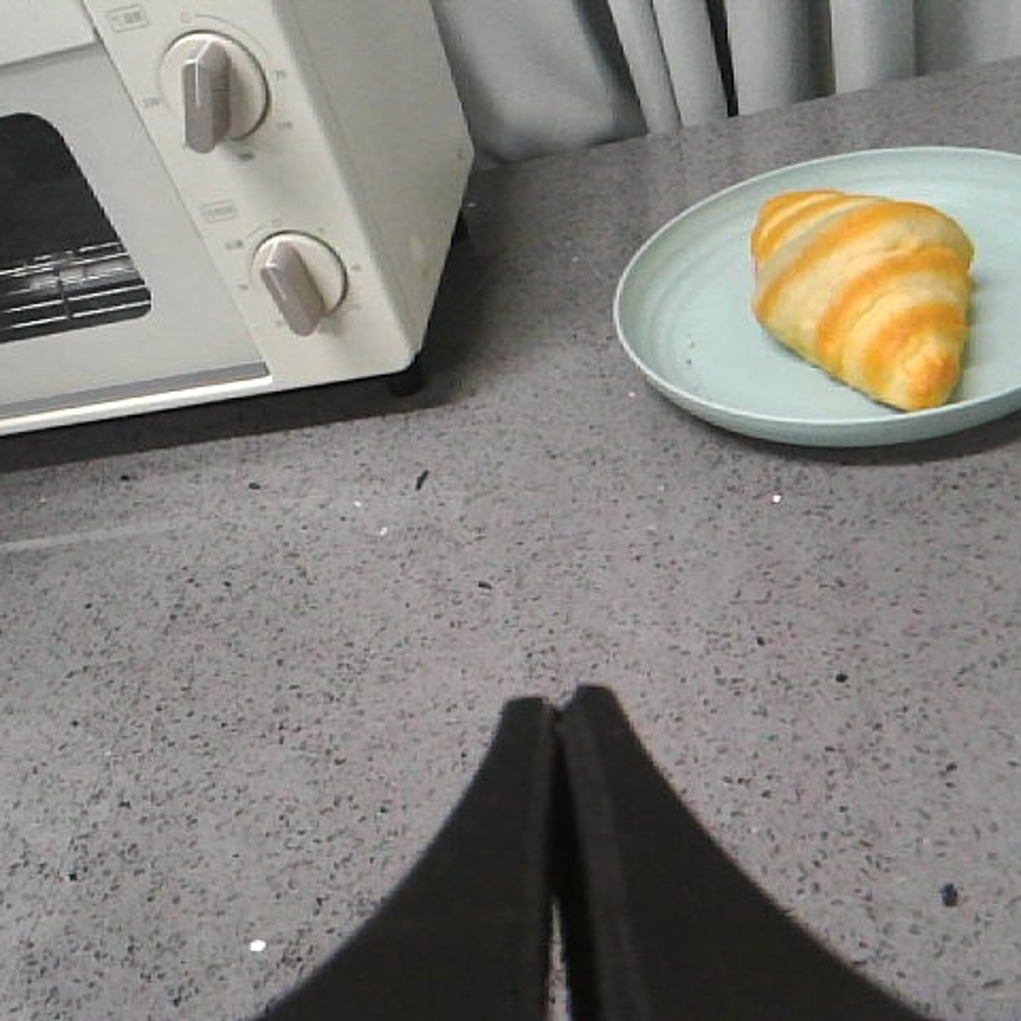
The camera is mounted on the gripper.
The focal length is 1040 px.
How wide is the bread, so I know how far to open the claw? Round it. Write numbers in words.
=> Eight centimetres
